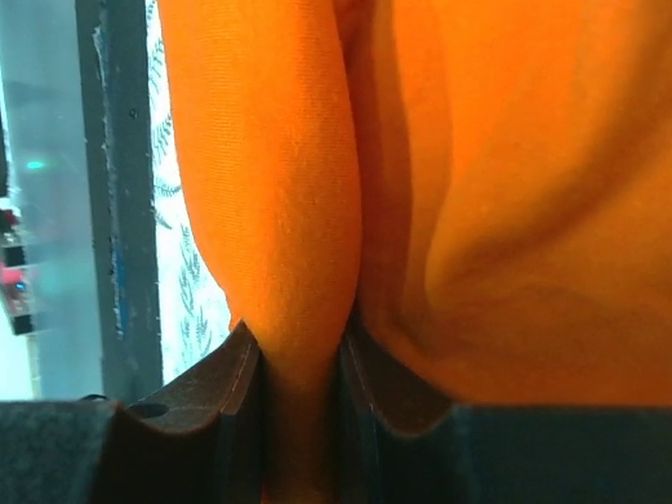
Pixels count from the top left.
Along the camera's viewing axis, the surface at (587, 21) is 83 millimetres out.
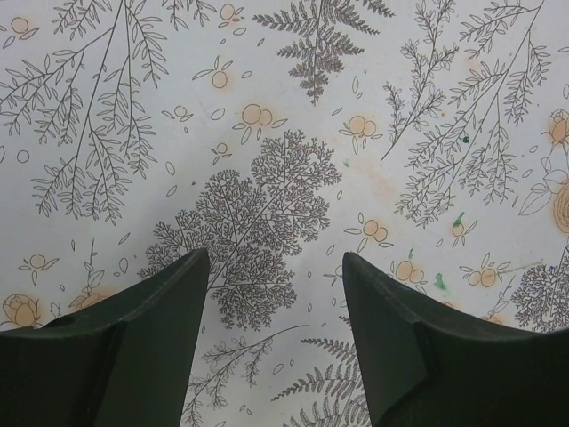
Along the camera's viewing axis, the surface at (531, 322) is 240 millimetres out.
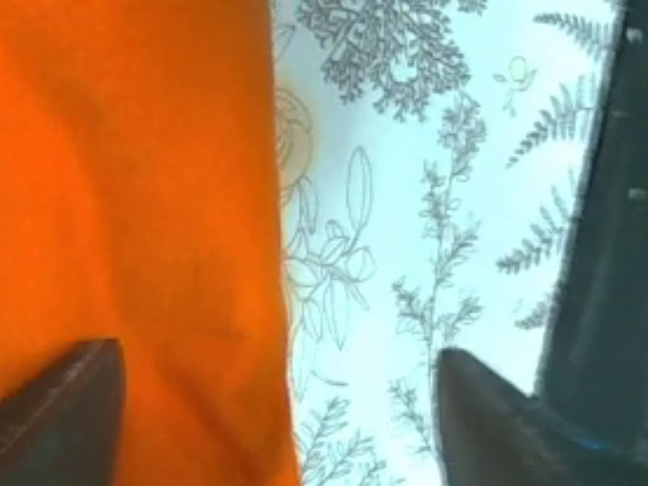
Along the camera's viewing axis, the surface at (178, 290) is 149 millimetres out.
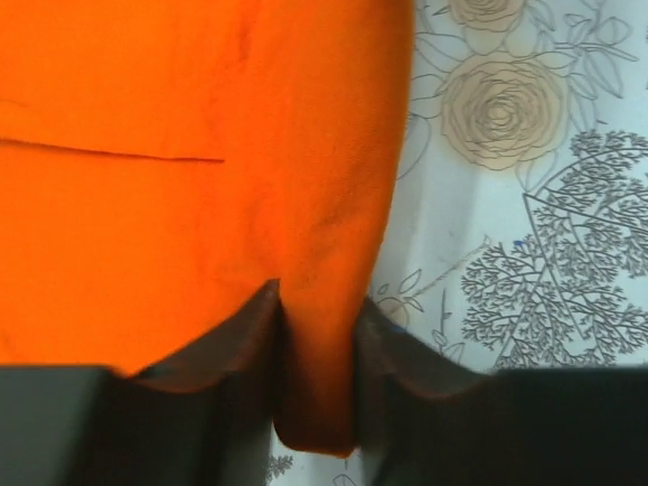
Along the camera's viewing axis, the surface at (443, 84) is 150 millimetres out.
